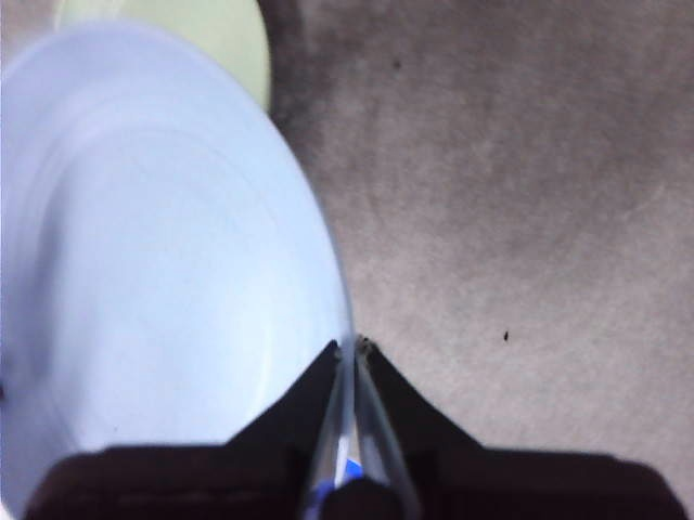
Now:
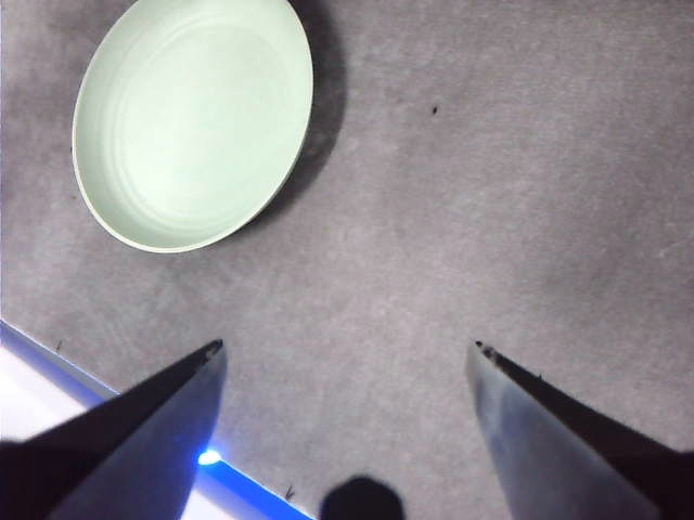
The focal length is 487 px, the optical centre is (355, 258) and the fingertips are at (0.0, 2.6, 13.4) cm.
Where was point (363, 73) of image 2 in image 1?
[322, 24]
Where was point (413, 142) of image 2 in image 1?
[379, 102]
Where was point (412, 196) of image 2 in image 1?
[382, 162]
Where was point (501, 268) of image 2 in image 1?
[469, 233]
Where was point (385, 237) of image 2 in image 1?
[359, 203]
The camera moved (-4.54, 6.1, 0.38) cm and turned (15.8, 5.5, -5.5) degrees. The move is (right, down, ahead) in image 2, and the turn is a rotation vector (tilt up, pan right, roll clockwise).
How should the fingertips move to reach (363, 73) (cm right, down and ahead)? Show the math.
In image 1: (322, 24)
Lens distortion: small
Without the rotation = (322, 24) rotated by (-15.8, -5.5, 5.5) degrees = (294, 168)
Disparity in y = 168 − 73 = 95 px
Pixels from centre = 168 − 258 = -90 px
Depth = (focal length × move down − pixels from centre × move ahead) ÷ disparity = (487 × 6.1 − (-90) × 0.38) ÷ 95 = (2970.7 − (-34.2)) ÷ 95 = 3004.9 ÷ 95 = 31.6 cm
Right of the camera = (x − centre x) × depth ÷ focal length = (363 − 355) × 31.6 ÷ 487 = 0.5 cm
Down from the camera = (y − centre y) × depth ÷ focal length = (73 − 258) × 31.6 ÷ 487 = -12.0 cm
Offset = (right, down, depth) − fingertips = (0.5, -12.0, 31.6) − (0.0, 2.6, 13.4) = (0.5, -14.6, 18.2) cm
Between the fingers? no
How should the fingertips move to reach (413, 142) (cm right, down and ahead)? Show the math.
In image 1: (379, 102)
Lens distortion: small
Without the rotation = (379, 102) rotated by (-15.8, -5.5, 5.5) degrees = (340, 242)
Disparity in y = 242 − 142 = 100 px
Pixels from centre = 242 − 258 = -16 px
Depth = (focal length × move down − pixels from centre × move ahead) ÷ disparity = (487 × 6.1 − (-16) × 0.38) ÷ 100 = (2970.7 − (-6.08)) ÷ 100 = 2976.78 ÷ 100 = 29.8 cm
Right of the camera = (x − centre x) × depth ÷ focal length = (413 − 355) × 29.8 ÷ 487 = 3.5 cm
Down from the camera = (y − centre y) × depth ÷ focal length = (142 − 258) × 29.8 ÷ 487 = -7.1 cm
Offset = (right, down, depth) − fingertips = (3.5, -7.1, 29.8) − (0.0, 2.6, 13.4) = (3.5, -9.7, 16.4) cm
Between the fingers? no
